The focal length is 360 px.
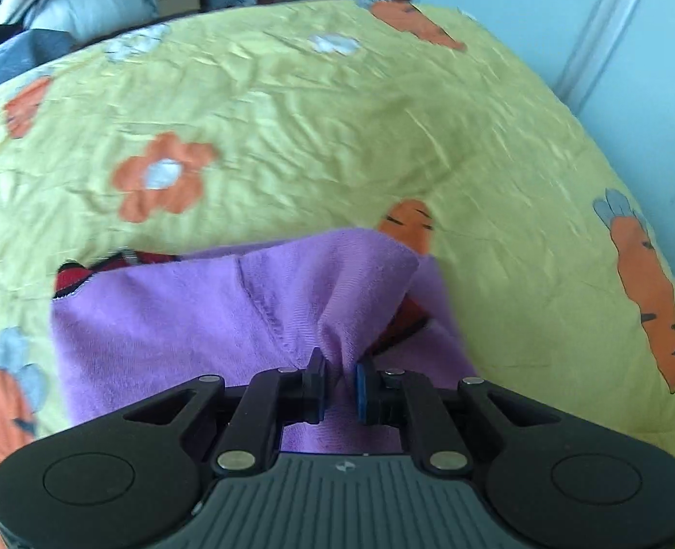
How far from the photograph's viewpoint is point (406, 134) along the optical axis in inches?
12.27

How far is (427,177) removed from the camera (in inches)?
11.36

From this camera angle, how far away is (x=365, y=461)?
6.1 cm

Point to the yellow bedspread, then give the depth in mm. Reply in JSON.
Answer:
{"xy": [349, 140], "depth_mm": 302}

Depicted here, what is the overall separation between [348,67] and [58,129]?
345 millimetres

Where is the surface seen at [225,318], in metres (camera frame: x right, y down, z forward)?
(-0.057, 0.022, 0.176)

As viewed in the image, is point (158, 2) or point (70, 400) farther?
point (158, 2)

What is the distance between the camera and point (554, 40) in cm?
56.1

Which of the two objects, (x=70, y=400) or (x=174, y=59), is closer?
(x=70, y=400)

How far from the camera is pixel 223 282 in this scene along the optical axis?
18.5 centimetres

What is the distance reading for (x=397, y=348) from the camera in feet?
0.65

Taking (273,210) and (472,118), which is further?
(472,118)

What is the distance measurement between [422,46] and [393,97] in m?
0.15

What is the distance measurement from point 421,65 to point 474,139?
138 mm

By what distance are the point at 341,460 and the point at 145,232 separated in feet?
0.80

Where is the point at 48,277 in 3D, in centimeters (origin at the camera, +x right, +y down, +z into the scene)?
(-23.1, 0.3, 22.0)

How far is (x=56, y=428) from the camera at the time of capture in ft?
0.57

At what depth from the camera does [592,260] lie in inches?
10.50
